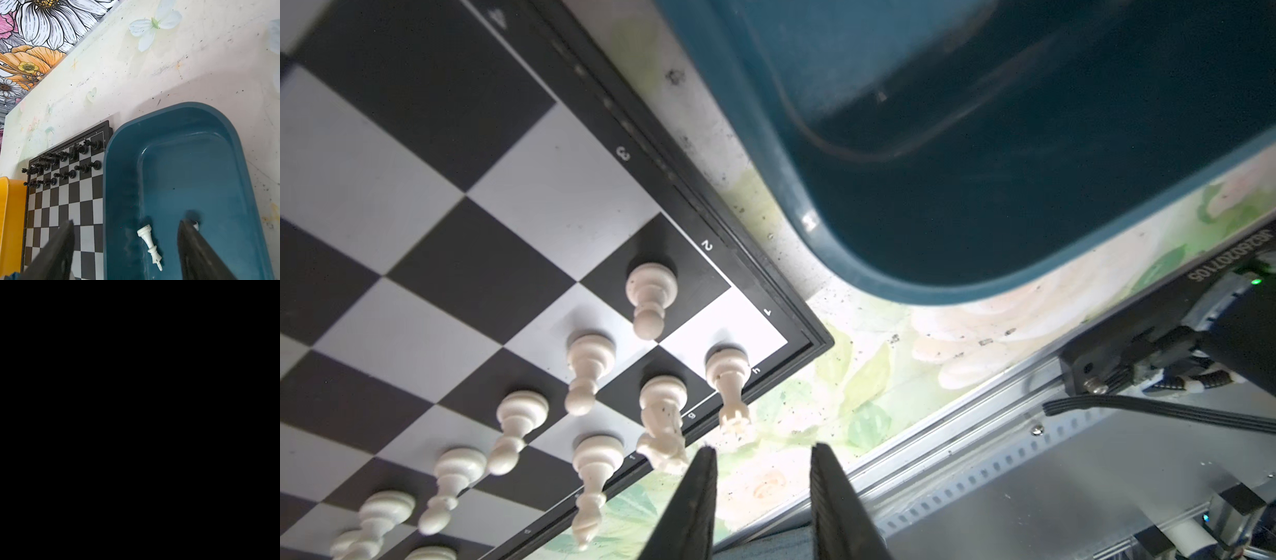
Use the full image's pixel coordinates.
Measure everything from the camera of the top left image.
[INFO] fingertips to the blue tray near (237, 150) along approach axis: 6.3 centimeters
[INFO] alignment offset from the gripper's centerline to the blue tray near (237, 150): right 9.4 centimeters; up 0.3 centimeters
